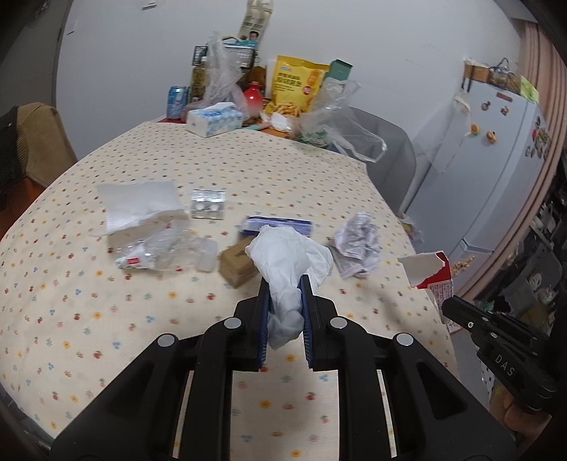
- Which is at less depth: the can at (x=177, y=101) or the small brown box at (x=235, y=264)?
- Of the can at (x=177, y=101) and the small brown box at (x=235, y=264), nearest the camera position is the small brown box.
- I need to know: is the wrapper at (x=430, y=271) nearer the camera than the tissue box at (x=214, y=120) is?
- Yes.
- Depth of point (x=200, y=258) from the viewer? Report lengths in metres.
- The camera is separated from point (x=200, y=258) by 0.209 m.
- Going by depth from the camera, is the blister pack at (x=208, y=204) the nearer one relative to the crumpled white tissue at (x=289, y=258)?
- No.
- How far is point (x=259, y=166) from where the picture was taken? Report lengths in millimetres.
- The z-distance from the camera to point (x=259, y=166) is 423 mm.
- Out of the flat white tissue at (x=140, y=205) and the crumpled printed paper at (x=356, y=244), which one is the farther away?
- Between the flat white tissue at (x=140, y=205) and the crumpled printed paper at (x=356, y=244), the object deeper in the scene is the crumpled printed paper.
